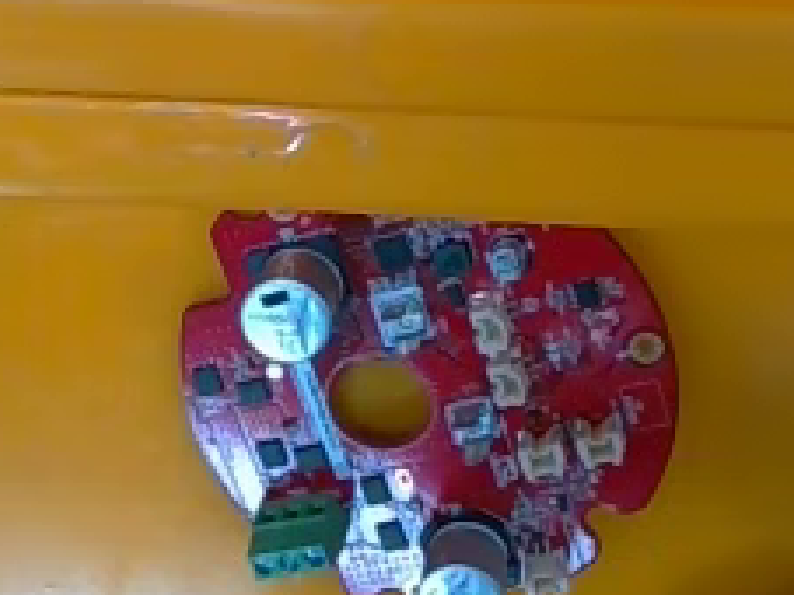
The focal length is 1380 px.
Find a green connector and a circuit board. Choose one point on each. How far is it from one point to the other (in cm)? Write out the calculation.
Green connector: at (292, 533), depth ≈ 25.7 cm
Circuit board: at (536, 379), depth ≈ 24.8 cm
Gap across the image ≈ 5.4 cm
Depth gap = 25.7 - 24.8 = 0.9 cm
Straight-line distance = √(gap across the image² + depth gap²) = √(5.4² + 0.9²) = 5.5 cm
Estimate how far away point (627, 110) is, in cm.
18.0
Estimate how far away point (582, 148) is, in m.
0.182
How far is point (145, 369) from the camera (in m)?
0.263
